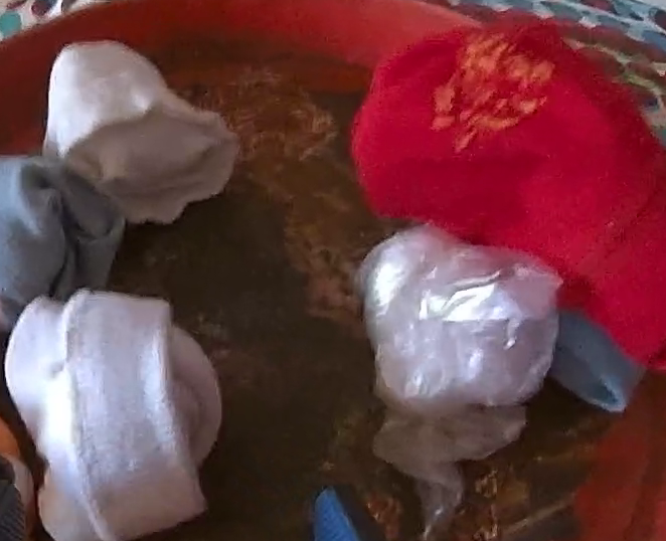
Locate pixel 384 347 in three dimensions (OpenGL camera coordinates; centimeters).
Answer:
(1.4, -2.0, -16.0)

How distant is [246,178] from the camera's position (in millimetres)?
233

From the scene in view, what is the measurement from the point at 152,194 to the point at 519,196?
0.392 ft

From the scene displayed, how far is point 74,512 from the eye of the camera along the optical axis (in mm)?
116

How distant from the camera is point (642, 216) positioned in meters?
0.126

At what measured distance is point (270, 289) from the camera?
0.653ft

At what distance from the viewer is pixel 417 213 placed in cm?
16.3

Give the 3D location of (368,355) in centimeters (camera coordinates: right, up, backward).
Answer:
(1.1, -2.5, -18.5)

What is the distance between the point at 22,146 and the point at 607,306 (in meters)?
0.232

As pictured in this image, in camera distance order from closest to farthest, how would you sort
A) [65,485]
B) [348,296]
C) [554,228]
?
[65,485]
[554,228]
[348,296]

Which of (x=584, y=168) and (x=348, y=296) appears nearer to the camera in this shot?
(x=584, y=168)

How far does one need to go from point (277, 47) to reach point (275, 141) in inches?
2.61

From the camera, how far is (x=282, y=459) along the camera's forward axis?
161mm

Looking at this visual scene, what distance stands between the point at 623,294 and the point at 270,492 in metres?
0.102

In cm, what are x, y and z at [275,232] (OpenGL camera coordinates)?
(-2.0, 1.3, -21.5)

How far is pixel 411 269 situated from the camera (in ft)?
0.528

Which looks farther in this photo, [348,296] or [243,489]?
[348,296]

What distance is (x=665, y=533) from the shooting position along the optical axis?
0.148m

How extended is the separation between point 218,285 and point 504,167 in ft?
0.331

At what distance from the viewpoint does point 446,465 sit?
0.502ft

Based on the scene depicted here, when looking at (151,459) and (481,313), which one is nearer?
(151,459)

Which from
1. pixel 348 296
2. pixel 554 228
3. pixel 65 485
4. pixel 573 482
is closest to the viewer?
pixel 65 485

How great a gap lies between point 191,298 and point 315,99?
12.1 centimetres
